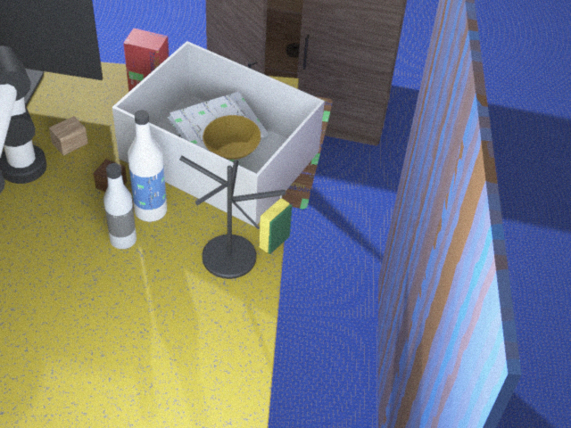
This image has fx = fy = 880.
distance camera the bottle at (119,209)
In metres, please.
About 1.89 m.

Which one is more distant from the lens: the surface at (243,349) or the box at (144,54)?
The box at (144,54).

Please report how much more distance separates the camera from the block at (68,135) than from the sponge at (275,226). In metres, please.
About 0.29 m.

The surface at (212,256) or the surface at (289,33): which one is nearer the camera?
The surface at (212,256).

